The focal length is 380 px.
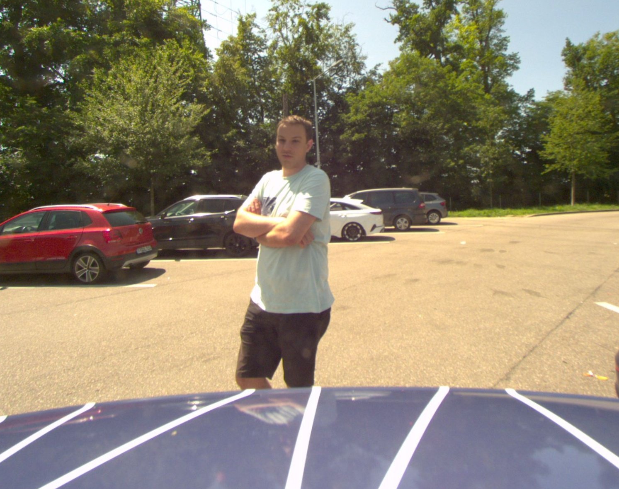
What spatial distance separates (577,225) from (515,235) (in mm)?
4948

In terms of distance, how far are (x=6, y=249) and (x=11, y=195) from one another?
53.8 ft

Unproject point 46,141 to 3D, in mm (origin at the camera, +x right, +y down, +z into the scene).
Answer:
(-13852, -5511, 19767)

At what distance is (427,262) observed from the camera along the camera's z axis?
8855 mm

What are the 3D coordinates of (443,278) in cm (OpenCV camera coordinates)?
(260, 62, 729)

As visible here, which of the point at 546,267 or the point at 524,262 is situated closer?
the point at 546,267

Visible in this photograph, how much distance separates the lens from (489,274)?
7.47 metres

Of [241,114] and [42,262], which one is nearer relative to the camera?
[42,262]

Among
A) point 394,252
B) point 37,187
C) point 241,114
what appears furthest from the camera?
point 241,114

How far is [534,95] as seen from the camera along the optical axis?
36200 mm

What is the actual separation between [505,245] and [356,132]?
1693cm

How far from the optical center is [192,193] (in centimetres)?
2177

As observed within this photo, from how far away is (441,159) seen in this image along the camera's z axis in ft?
84.7

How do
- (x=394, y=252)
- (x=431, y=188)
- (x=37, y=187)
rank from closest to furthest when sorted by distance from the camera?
1. (x=394, y=252)
2. (x=37, y=187)
3. (x=431, y=188)

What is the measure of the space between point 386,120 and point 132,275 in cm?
2677

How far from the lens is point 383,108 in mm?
28006

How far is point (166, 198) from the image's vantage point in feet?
71.7

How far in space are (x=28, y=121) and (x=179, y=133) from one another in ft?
34.6

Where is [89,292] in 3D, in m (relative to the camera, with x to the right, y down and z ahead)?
(-3.92, 0.83, 7.03)

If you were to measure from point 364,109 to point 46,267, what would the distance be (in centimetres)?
2278

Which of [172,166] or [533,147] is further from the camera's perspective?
[533,147]

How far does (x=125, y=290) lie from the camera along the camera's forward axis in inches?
285

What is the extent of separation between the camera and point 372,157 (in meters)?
25.8
